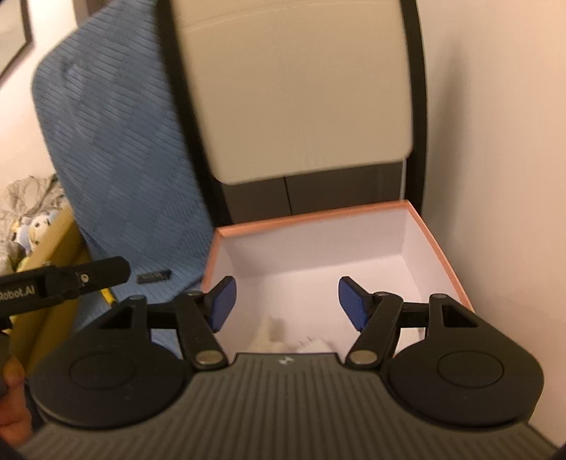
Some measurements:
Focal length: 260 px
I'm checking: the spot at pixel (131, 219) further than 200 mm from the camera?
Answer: Yep
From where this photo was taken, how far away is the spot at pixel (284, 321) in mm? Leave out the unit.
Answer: 369
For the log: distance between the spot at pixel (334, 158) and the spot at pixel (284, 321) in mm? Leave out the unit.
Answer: 247
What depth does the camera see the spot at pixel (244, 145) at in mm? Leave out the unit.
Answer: 340
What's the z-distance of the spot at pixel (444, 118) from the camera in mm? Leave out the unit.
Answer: 427
